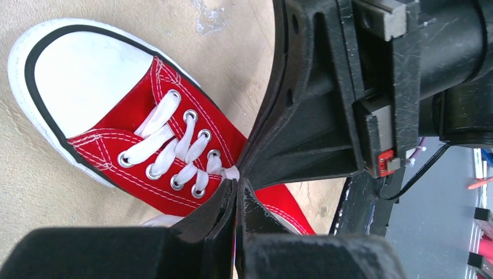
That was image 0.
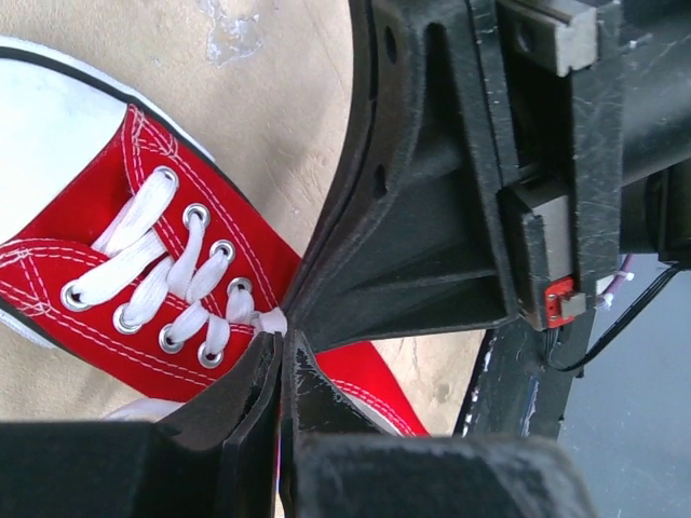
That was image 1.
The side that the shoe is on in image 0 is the left.
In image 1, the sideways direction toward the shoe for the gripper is left.
